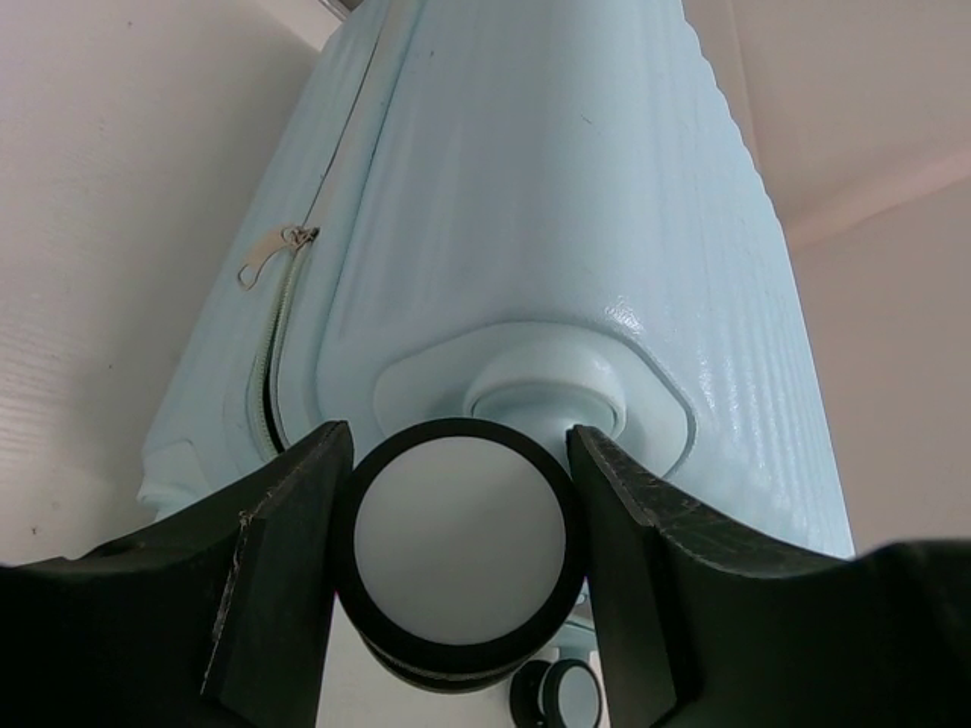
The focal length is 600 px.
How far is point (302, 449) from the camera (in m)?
0.12
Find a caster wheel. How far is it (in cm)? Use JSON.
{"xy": [455, 554], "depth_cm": 11.7}
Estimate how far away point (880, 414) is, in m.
0.81
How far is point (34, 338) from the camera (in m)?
0.26
